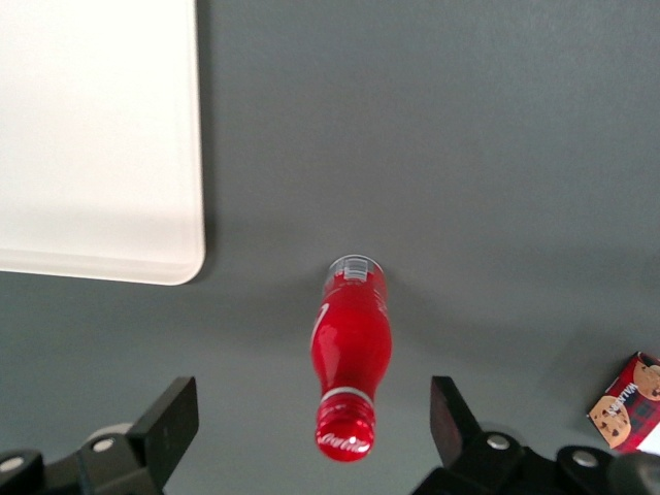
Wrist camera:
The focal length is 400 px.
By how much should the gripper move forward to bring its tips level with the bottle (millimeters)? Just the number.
66
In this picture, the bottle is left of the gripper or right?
right
